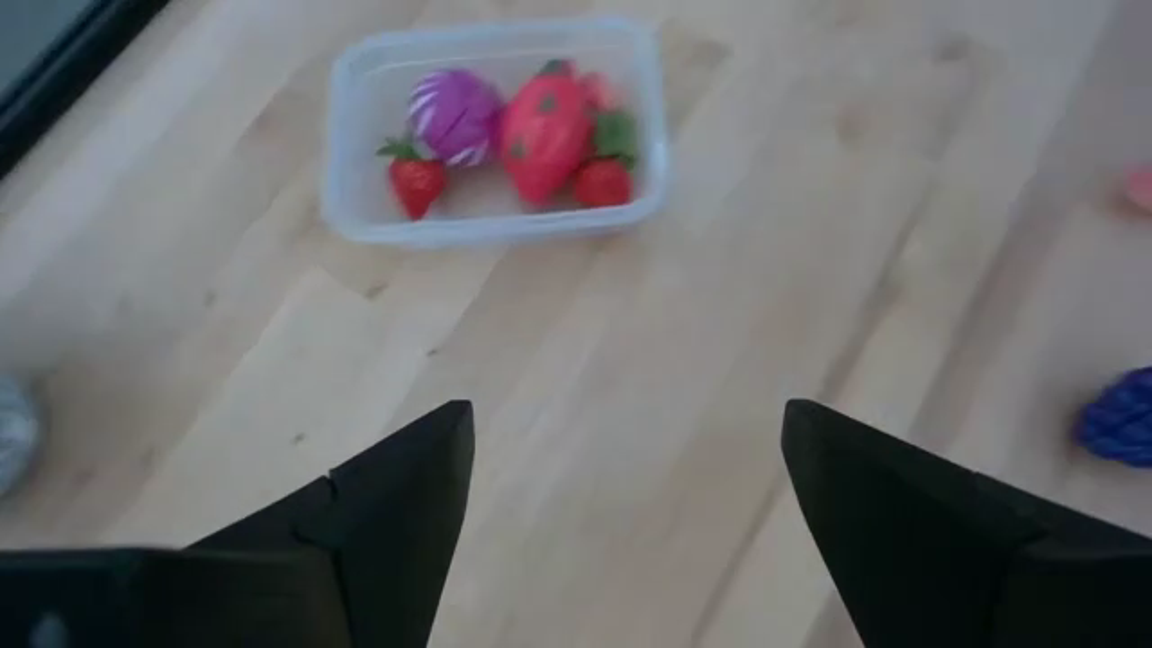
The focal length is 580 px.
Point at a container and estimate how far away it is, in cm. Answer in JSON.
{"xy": [465, 45], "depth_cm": 33.3}
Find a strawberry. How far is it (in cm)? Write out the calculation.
Pixel: (418, 173)
Edge pixels: (395, 139), (432, 200)
Size in pixels = sqrt((432 - 395)^2 + (200 - 139)^2) = 71 px
Physical size: about 4.1 cm
Depth = focal length * physical size / size in pixels = 580 * 4.1 / 71 = 33.5 cm
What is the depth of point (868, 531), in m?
0.08
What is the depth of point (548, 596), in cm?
28.7
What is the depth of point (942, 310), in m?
0.32
